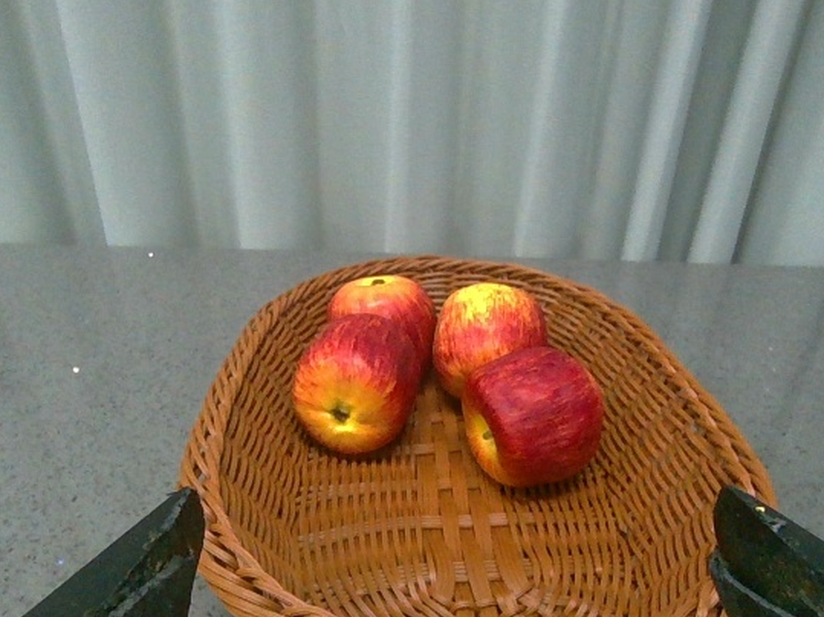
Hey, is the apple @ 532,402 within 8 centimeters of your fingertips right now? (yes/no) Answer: No
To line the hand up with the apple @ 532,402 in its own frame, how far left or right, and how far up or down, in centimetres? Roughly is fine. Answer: Right 6 centimeters and down 9 centimeters
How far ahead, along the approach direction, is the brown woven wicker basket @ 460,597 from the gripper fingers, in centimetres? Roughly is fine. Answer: 10 centimeters
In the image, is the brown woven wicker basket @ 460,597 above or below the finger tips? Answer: Below
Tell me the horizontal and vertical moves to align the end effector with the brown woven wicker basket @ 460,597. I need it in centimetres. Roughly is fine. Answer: Right 2 centimeters and down 14 centimeters
